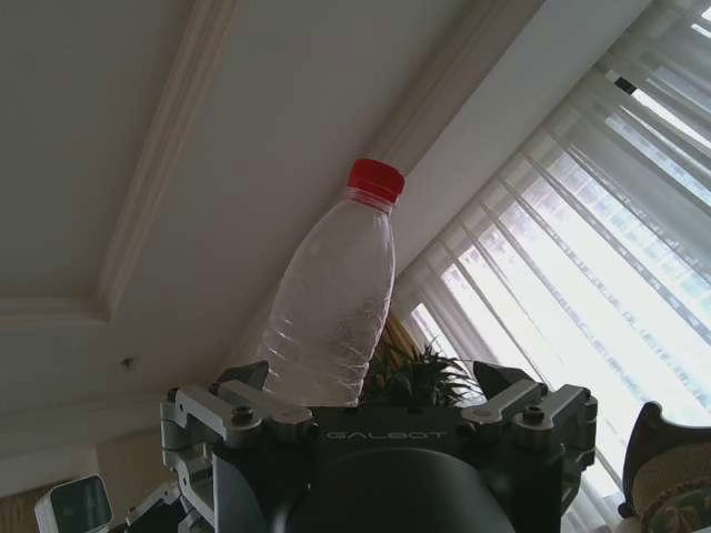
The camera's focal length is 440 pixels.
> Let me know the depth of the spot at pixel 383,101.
2002 mm or so.
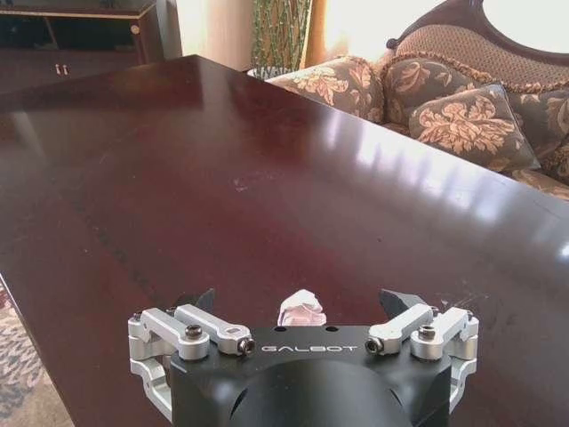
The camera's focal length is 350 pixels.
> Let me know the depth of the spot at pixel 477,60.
1341 mm or so.
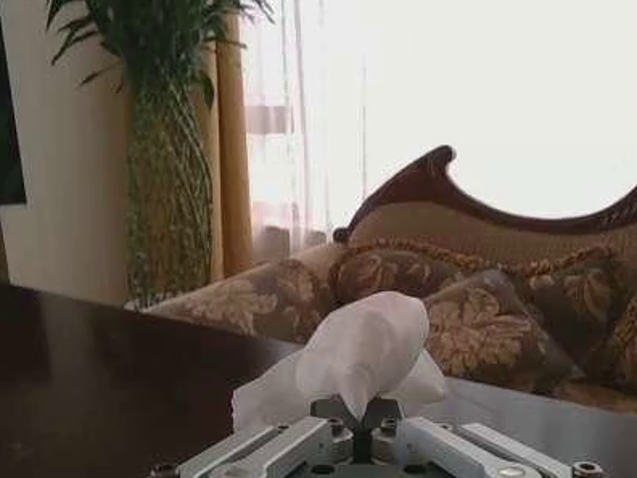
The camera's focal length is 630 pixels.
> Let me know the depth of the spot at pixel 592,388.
1245 mm or so.
